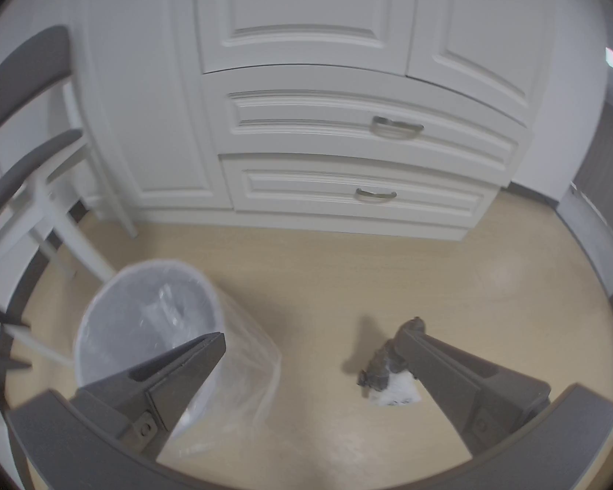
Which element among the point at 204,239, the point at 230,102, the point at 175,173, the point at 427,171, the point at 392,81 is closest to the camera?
the point at 392,81

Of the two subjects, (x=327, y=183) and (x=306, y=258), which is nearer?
(x=327, y=183)

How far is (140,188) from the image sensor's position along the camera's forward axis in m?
0.493

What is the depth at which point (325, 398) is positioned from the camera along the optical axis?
1.032 feet

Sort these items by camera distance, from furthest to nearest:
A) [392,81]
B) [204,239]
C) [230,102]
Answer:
1. [204,239]
2. [230,102]
3. [392,81]

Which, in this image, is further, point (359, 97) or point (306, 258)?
point (306, 258)

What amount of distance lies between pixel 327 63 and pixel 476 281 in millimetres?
720

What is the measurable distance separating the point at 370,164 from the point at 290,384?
1.670ft

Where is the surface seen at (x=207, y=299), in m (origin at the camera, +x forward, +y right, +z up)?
(0.202, -0.114, -0.063)

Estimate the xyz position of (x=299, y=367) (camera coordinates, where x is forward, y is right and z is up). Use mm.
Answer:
(355, -15, -253)

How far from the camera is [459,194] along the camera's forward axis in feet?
1.454

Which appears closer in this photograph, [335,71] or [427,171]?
[335,71]

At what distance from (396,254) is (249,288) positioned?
439 mm

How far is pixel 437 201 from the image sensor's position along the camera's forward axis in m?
0.469

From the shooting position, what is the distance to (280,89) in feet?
0.961

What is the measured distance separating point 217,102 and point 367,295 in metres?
0.562

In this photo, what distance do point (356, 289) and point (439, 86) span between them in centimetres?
50.1

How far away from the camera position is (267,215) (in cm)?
57.3

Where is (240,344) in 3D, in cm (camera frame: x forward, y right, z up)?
(19.1, -7.3, -11.0)

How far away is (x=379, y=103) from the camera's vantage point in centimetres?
29.8

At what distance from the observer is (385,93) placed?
281 mm

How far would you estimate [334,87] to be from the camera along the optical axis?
11.21 inches

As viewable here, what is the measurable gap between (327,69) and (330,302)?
19.38 inches
